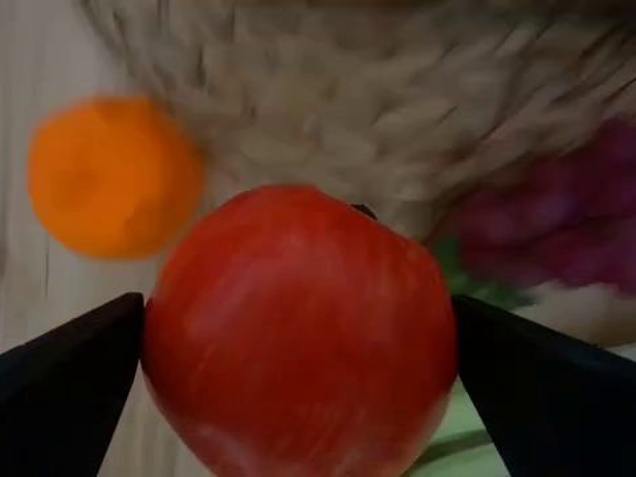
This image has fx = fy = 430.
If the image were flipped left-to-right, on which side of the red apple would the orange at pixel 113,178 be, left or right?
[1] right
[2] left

1

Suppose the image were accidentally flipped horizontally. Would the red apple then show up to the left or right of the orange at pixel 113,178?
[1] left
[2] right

1

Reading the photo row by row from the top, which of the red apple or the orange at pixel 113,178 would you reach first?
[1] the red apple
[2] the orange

2

